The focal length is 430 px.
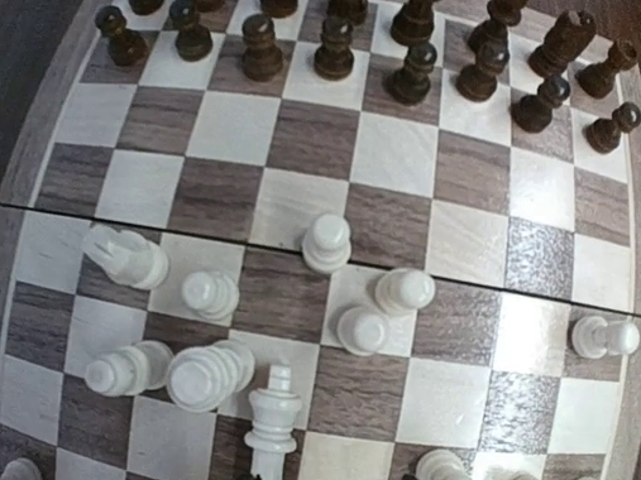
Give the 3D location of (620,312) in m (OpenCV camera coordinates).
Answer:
(0.123, 0.027, 0.143)

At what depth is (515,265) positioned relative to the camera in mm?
145

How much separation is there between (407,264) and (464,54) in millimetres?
97

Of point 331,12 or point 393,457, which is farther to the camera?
point 331,12

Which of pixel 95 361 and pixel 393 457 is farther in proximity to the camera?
pixel 393 457

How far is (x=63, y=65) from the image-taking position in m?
0.161

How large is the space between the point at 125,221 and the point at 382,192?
0.307ft

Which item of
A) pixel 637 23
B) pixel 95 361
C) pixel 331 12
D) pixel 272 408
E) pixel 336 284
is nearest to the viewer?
pixel 95 361

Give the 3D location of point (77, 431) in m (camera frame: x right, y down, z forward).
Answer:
(-0.090, 0.069, 0.128)

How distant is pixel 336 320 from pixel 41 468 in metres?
0.130

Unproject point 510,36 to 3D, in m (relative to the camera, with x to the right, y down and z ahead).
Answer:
(0.087, -0.096, 0.170)

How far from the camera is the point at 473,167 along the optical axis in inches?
6.03

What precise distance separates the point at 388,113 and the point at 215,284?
9.2cm

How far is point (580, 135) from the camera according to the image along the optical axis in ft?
0.522

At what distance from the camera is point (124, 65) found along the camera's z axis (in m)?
0.160

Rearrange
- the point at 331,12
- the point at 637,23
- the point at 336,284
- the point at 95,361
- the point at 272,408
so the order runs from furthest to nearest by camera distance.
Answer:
the point at 637,23 > the point at 331,12 > the point at 336,284 > the point at 272,408 > the point at 95,361

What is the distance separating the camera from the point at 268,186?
149 mm

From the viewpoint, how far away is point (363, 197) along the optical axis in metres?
0.149

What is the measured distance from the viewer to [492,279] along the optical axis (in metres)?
0.144

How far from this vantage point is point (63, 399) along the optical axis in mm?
131

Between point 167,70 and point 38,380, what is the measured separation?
13.4cm

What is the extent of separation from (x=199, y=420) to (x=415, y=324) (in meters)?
0.081

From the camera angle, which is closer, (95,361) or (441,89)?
(95,361)
